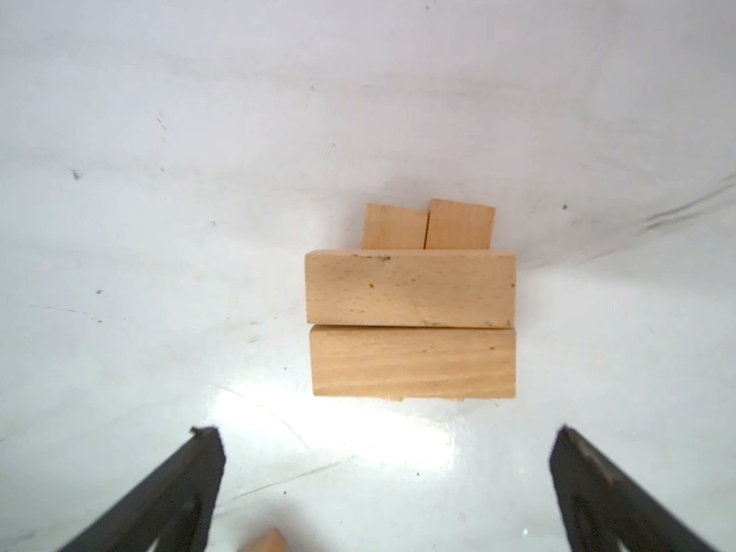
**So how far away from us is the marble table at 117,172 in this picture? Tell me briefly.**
It's about 16.3 cm away.

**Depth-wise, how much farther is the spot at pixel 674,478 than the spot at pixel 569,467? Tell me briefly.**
Close to 6.2 cm.

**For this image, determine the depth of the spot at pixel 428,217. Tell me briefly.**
Somewhere near 13.1 cm.

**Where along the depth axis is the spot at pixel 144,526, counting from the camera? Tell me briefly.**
The depth is 7.2 cm.

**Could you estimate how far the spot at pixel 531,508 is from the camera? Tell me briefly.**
Looks like 16.3 cm.

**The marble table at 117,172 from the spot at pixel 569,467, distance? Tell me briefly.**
Approximately 20.3 cm.

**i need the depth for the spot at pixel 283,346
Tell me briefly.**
It's roughly 16.7 cm from the lens.

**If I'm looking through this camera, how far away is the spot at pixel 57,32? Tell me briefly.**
About 15.5 cm.

